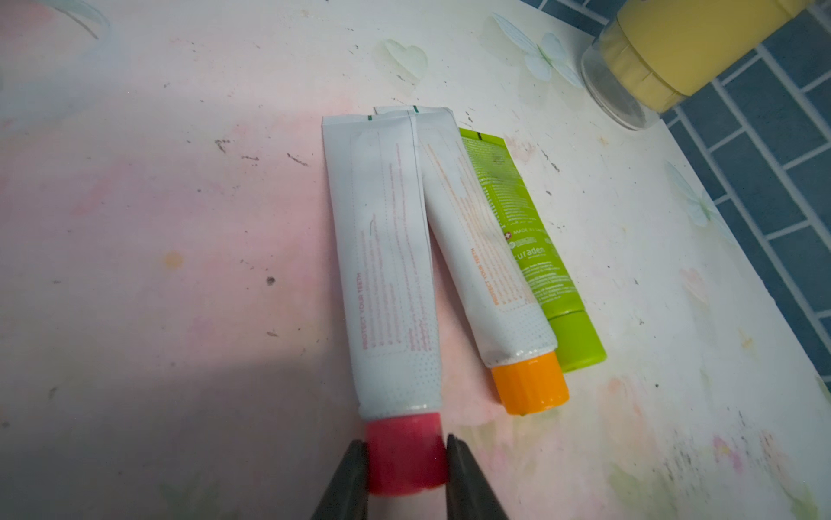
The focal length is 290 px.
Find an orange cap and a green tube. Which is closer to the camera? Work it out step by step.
Orange cap: at (531, 384), depth ≈ 11.6 cm
Green tube: at (531, 253), depth ≈ 15.1 cm
Compare the depths: 11.6 < 15.1
Closer to the camera: orange cap
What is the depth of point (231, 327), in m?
0.103
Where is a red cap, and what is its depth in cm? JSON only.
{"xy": [401, 455], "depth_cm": 8.4}
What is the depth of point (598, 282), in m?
0.198
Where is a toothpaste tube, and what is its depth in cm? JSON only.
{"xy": [386, 270], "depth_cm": 11.2}
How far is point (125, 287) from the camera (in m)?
0.095
